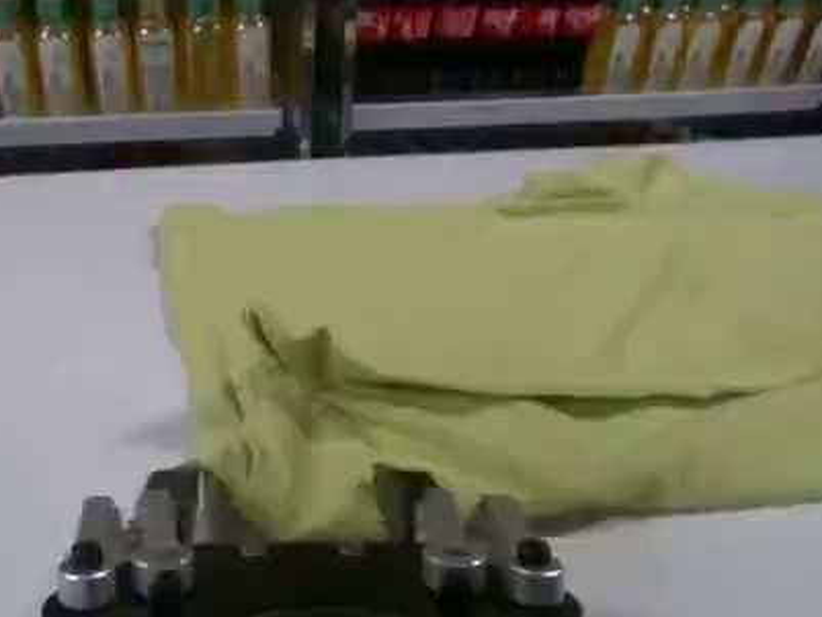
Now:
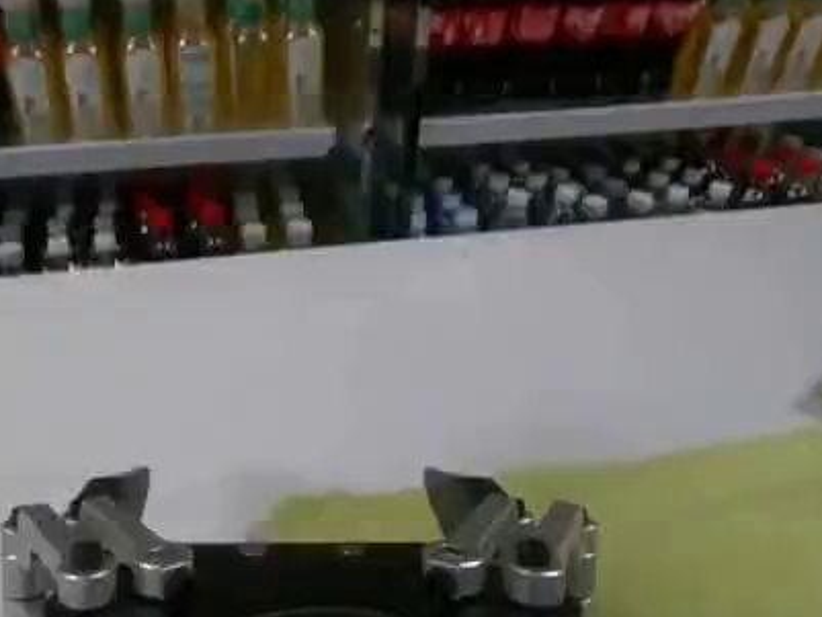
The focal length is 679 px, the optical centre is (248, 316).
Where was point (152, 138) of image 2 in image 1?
[117, 115]
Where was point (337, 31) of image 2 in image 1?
[281, 25]
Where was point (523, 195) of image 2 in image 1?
hidden
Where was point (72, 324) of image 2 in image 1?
[17, 204]
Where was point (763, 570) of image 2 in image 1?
[476, 320]
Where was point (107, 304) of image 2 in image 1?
[47, 194]
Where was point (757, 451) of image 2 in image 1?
[507, 269]
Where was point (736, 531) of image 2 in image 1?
[469, 304]
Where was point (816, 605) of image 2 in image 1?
[501, 333]
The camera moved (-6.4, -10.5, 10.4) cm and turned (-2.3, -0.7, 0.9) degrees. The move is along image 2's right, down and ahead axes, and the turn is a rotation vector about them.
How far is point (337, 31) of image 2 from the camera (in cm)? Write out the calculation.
Same point in image 1: (281, 25)
Lens distortion: small
With the camera's turn undone = (281, 25) rotated by (2.3, 0.7, -0.9) degrees = (285, -9)
Disparity in x = 285 − 337 = -52 px
Pixels from centre = 285 − 248 = 37 px
Depth = (focal length × move right − pixels from centre × move ahead) ÷ disparity = (679 × (-6.4) − 37 × 10.4) ÷ (-52) = (-4345.6 − 384.8) ÷ (-52) = -4730.4 ÷ (-52) = 91.0 cm
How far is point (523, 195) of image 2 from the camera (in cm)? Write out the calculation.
Same point in image 1: hidden, so can't triangulate
Depth ≈ 106.1 cm
